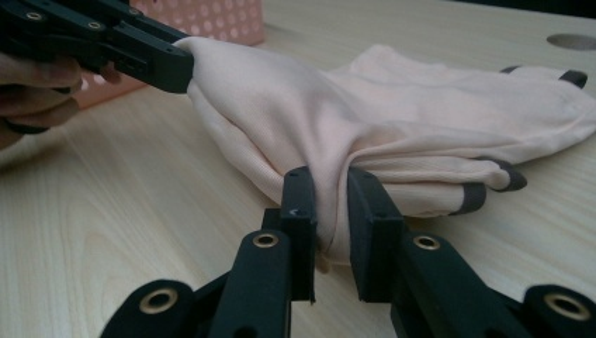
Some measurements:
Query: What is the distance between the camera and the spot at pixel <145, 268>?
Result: about 15.4 centimeters
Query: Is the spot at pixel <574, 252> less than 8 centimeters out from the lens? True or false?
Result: false
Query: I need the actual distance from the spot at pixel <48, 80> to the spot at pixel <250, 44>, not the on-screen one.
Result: about 25.4 centimeters
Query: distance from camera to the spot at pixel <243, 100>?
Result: about 12.5 centimeters
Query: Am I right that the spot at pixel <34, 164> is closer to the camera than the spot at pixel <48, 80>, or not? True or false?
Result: false
